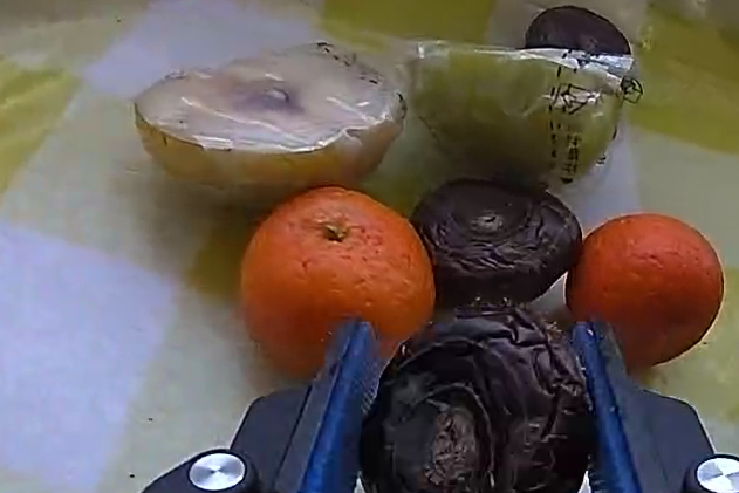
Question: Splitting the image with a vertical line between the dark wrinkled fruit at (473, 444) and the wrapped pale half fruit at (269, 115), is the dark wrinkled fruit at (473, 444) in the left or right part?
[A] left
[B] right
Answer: B

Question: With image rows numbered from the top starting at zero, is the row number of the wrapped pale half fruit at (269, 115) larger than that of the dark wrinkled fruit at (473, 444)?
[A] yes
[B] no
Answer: B

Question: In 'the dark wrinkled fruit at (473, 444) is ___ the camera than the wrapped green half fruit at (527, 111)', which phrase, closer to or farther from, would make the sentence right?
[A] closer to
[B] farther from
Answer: A

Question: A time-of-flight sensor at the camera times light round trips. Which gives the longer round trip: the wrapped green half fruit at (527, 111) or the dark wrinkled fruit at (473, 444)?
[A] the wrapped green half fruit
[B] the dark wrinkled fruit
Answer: A

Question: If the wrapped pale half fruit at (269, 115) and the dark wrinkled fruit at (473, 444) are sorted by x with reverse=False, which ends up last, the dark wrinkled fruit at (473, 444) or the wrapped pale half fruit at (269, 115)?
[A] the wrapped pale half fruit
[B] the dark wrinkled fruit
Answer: B

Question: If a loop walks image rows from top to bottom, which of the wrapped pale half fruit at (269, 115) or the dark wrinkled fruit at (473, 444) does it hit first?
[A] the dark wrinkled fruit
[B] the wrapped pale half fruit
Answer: B

